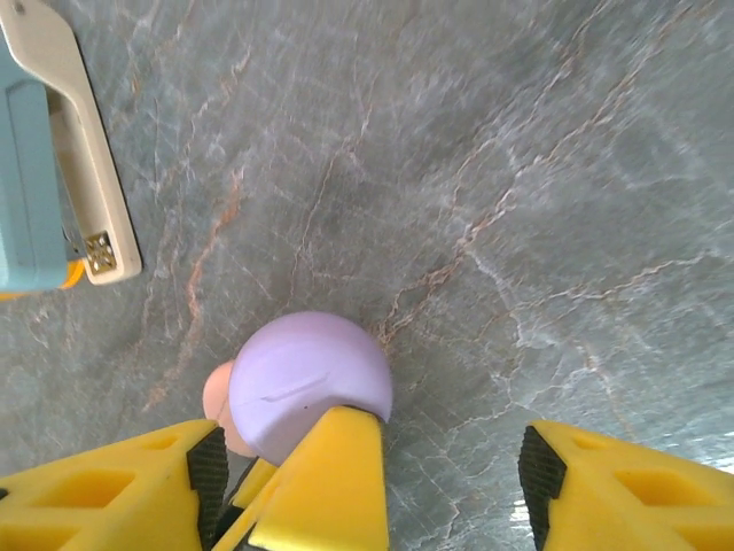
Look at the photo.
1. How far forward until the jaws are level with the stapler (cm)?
~15 cm
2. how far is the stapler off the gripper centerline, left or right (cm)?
Left 16 cm
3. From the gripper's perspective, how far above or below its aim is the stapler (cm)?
Up 2 cm
